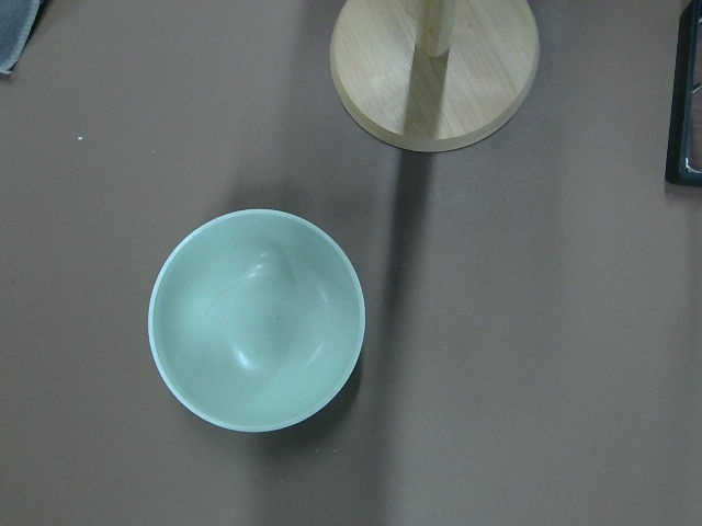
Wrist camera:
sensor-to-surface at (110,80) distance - 39.9 centimetres
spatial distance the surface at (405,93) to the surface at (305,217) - 11.4 centimetres
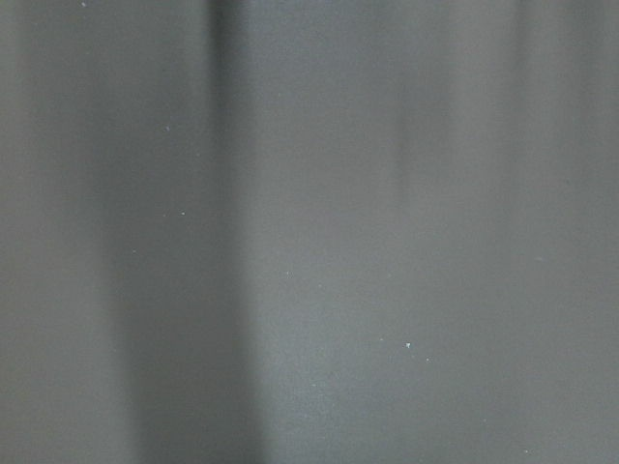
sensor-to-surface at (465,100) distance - 29.8 centimetres
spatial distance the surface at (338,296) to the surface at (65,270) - 19.0 centimetres
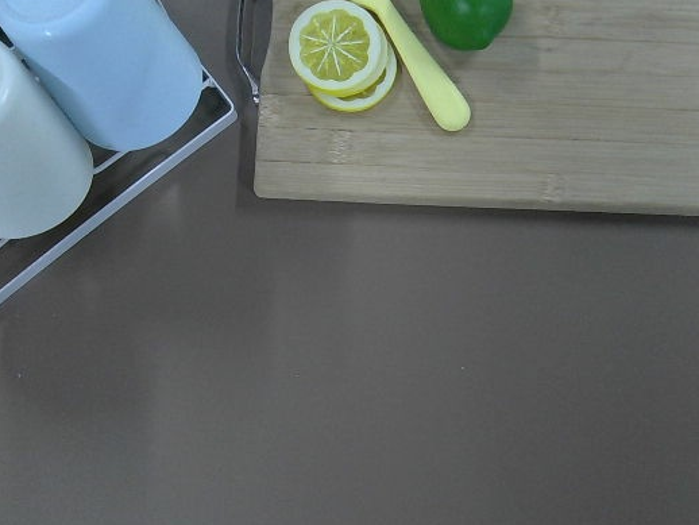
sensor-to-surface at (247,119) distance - 41.4 centimetres
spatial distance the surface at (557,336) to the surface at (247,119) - 24.3 centimetres
